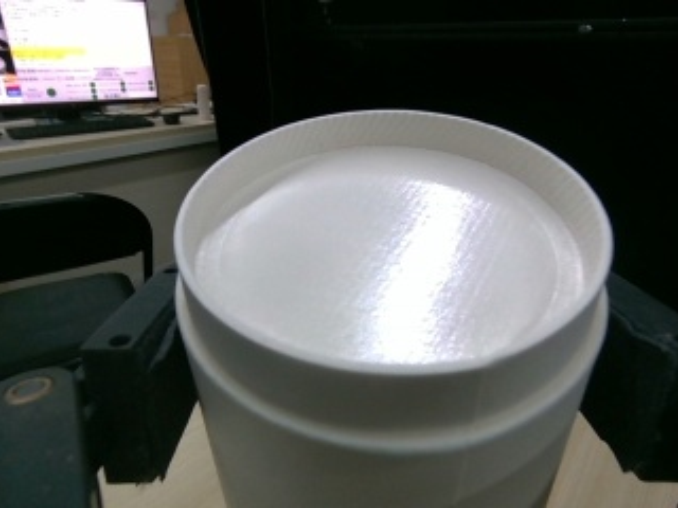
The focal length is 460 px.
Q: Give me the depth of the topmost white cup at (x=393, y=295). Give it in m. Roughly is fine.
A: 0.07
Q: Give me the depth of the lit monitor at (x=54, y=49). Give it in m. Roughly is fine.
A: 1.47
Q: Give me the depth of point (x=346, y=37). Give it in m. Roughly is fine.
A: 1.26
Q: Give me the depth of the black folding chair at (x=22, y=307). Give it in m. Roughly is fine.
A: 1.08
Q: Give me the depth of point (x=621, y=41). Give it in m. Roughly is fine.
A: 0.89
